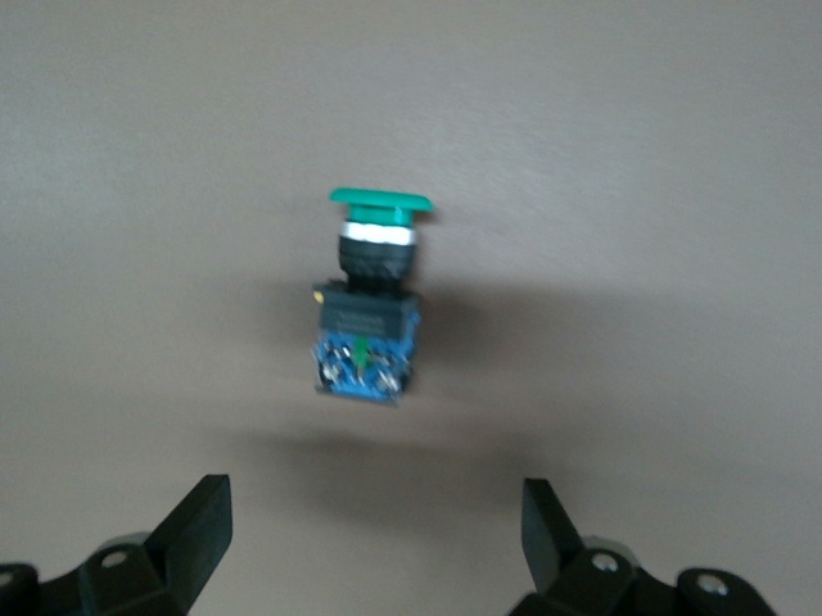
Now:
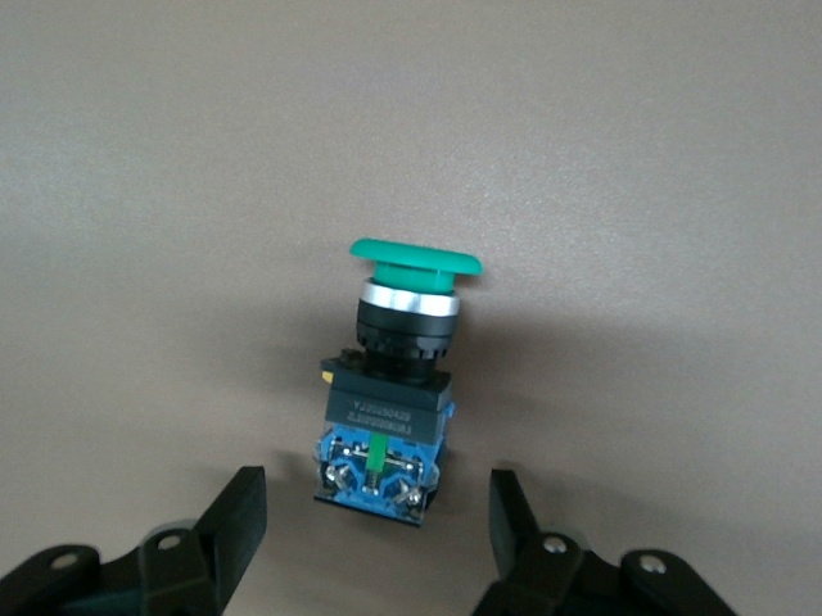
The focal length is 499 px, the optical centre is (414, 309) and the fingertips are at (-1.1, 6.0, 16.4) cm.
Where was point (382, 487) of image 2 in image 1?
[366, 377]
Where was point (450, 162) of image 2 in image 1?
[406, 123]
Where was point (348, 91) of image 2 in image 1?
[320, 68]
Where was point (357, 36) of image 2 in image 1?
[323, 21]
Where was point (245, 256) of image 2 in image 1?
[245, 210]
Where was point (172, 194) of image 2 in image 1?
[179, 162]
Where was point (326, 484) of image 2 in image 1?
[323, 379]
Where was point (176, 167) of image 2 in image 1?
[181, 139]
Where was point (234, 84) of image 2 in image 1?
[223, 66]
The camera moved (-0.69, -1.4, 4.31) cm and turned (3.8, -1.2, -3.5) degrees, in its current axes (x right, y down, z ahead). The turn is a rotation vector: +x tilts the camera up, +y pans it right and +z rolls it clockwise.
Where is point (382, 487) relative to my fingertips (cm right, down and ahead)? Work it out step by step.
In image 1: (366, 377)
Lens distortion: small
Without the rotation = (366, 377) rotated by (-3.8, 1.2, 3.5) degrees = (371, 408)
Shift in y = 408 - 487 = -79 px
Pixels from centre = 408 - 309 = 99 px
Depth = (focal length * move down - pixels from centre * move ahead) / shift = (499 * (-1.4) - 99 * 4.31) / (-79) = (-698.6 - 426.69) / (-79) = -1125.29 / (-79) = 14.2 cm
Right of the camera = (x - centre x) * depth / focal length = (382 - 414) * 14.2 / 499 = -0.9 cm
Down from the camera = (y - centre y) * depth / focal length = (487 - 309) * 14.2 / 499 = 5.1 cm
From the fingertips = (right, down, depth) - fingertips = (-0.9, 5.1, 14.2) - (-1.1, 6.0, 16.4) = (0.2, -0.9, -2.2) cm
Between the fingers? maybe
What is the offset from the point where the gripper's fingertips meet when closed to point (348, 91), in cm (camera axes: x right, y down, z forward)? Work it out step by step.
In image 1: (320, 68)
Lens distortion: small, but the parallax is too slight for a reliable depth
Depth by eye ~ 16.5 cm
Right of the camera = (x - centre x) * depth / focal length = (348 - 414) * 16.5 / 499 = -2.2 cm
Down from the camera = (y - centre y) * depth / focal length = (91 - 309) * 16.5 / 499 = -7.2 cm
From the fingertips = (right, down, depth) - fingertips = (-2.2, -7.2, 16.5) - (-1.1, 6.0, 16.4) = (-1.1, -13.2, 0.1) cm
Between the fingers? no
